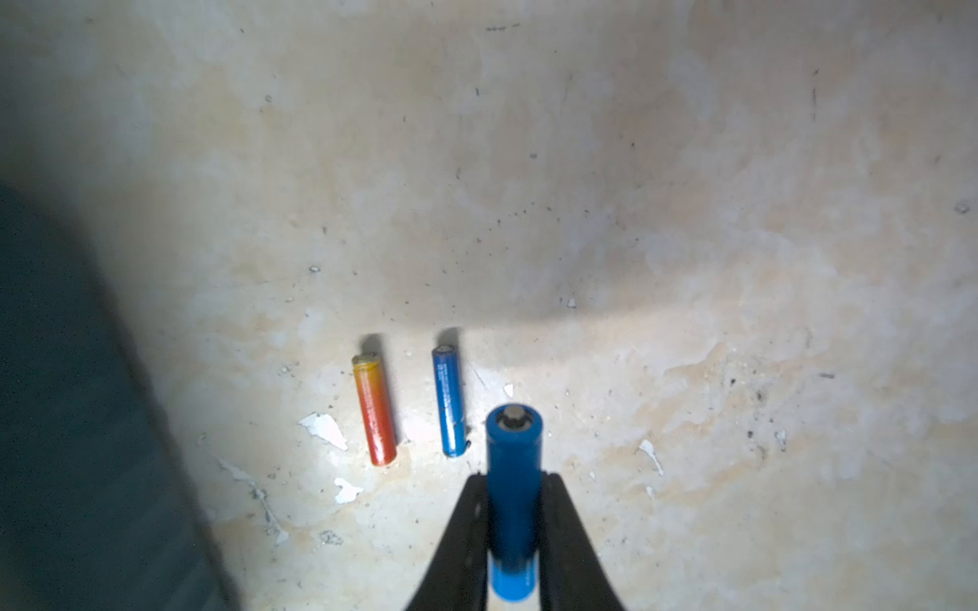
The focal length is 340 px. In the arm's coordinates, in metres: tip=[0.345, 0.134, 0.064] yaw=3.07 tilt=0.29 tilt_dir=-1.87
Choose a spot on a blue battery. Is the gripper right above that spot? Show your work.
Blue battery: at (443, 355)
Going straight down, the gripper lands at: (499, 496)
Gap right in the picture ≈ -0.019 m
Gap up in the picture ≈ 0.025 m
Picture right, in the arm's axes = (cos(yaw), sin(yaw)) = (cos(3.07), sin(3.07)) = (-0.997, 0.072)
Picture up, in the arm's axes = (-sin(yaw), cos(yaw)) = (-0.072, -0.997)
Move = gap right × picture right + gap up × picture up = -0.019 × (-0.997, 0.072) + 0.025 × (-0.072, -0.997) = (0.017, -0.026) m
Target = tip + move = (0.345, 0.134) + (0.017, -0.026) = (0.362, 0.108) m
Length of the move = √(0.017² + (-0.026)²) = 0.031 m
Lined up (within 0.02 m)? 0.031 ≥ 0.02, so no
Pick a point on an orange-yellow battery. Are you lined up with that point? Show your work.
Orange-yellow battery: at (368, 370)
Going straight down, the gripper lands at: (499, 496)
Gap right in the picture ≈ -0.048 m
Gap up in the picture ≈ 0.020 m
Picture right, in the arm's axes = (cos(yaw), sin(yaw)) = (cos(3.07), sin(3.07)) = (-0.997, 0.072)
Picture up, in the arm's axes = (-sin(yaw), cos(yaw)) = (-0.072, -0.997)
Move = gap right × picture right + gap up × picture up = -0.048 × (-0.997, 0.072) + 0.020 × (-0.072, -0.997) = (0.046, -0.023) m
Target = tip + move = (0.345, 0.134) + (0.046, -0.023) = (0.391, 0.111) m
Length of the move = √(0.046² + (-0.023)²) = 0.051 m
Lined up (within 0.02 m)? 0.051 ≥ 0.02, so no
